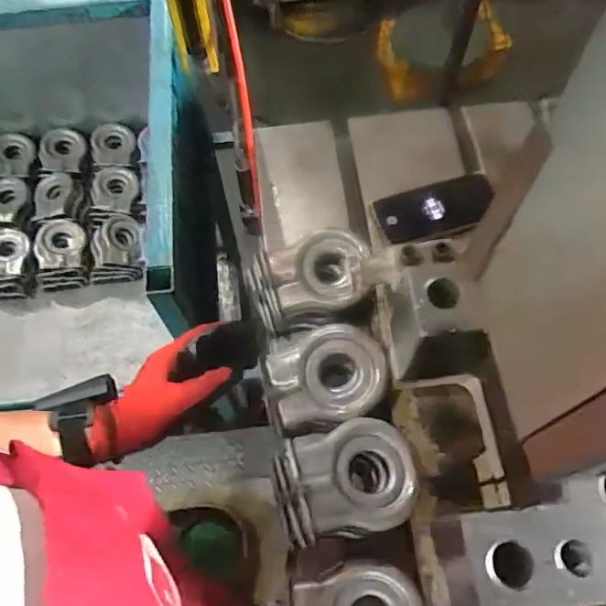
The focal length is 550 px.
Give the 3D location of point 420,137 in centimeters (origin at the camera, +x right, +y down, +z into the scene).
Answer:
(16.1, -22.7, 74.9)

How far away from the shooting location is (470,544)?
1.109 ft

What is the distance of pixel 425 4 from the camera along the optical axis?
200.4 cm

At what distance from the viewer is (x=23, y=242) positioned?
1.073 metres

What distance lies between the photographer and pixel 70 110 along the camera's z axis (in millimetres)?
1112

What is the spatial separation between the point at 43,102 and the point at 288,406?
2.945ft

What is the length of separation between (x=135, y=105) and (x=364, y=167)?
595 millimetres

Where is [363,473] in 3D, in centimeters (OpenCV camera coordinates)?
(5.9, 16.6, 53.2)

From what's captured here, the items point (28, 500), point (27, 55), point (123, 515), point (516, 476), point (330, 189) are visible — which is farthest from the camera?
point (27, 55)

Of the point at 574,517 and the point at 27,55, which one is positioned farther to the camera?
the point at 27,55

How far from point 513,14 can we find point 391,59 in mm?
520

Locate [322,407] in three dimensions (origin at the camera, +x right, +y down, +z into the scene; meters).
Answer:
(0.020, 0.104, 0.542)

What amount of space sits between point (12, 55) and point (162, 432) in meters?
0.868

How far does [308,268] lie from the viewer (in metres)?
0.604

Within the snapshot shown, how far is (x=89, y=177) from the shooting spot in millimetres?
1137

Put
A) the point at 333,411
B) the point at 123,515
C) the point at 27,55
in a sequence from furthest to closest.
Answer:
1. the point at 27,55
2. the point at 333,411
3. the point at 123,515

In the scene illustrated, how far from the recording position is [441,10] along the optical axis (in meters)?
1.982

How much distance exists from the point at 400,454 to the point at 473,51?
2.006 m

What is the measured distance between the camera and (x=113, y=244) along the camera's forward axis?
1.078 metres

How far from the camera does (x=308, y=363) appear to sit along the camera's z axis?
54.9 cm

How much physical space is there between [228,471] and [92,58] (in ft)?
2.676

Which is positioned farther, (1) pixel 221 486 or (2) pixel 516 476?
(1) pixel 221 486
